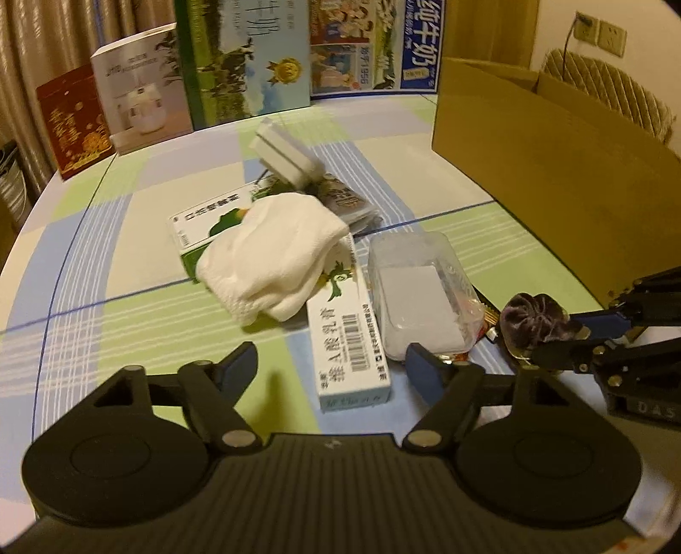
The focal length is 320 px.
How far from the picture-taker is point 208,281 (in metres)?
0.204

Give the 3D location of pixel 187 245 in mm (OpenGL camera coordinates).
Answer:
(-108, 19, -219)

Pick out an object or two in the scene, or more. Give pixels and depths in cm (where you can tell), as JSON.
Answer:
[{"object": "white square case", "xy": [290, 158], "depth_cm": 22.3}, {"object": "white cloth", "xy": [277, 256], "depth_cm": 19.0}, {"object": "clear plastic case", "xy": [419, 294]}]

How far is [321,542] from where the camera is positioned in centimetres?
3.5

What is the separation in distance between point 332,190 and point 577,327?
220mm

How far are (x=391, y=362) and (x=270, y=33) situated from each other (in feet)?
1.531

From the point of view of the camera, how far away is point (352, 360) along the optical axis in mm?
164

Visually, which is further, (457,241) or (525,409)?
(457,241)

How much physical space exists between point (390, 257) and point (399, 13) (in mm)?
504

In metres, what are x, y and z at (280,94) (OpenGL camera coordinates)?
(-0.084, 0.284, -0.455)

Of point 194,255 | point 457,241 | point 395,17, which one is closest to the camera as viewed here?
point 194,255

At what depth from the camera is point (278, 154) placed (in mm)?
224

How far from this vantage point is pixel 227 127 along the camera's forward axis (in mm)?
440

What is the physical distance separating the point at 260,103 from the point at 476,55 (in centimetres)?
59.8

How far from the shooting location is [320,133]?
41.1 centimetres

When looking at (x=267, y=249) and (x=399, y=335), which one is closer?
(x=399, y=335)

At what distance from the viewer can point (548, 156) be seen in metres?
0.220

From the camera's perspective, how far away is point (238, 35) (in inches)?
14.02
